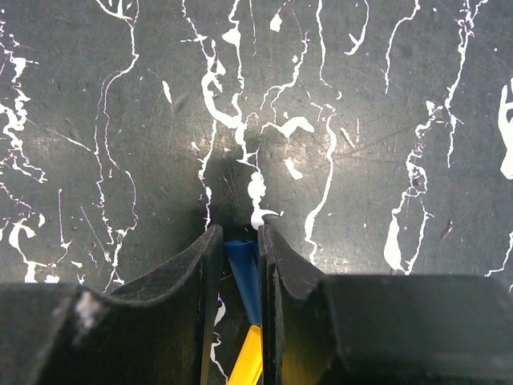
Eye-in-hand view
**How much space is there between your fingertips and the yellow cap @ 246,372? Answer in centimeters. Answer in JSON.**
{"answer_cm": 6.9}

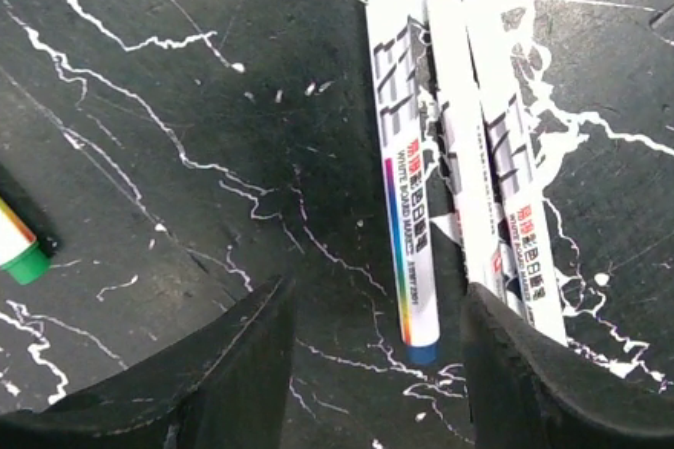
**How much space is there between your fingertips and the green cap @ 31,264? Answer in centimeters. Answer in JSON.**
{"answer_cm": 8.6}

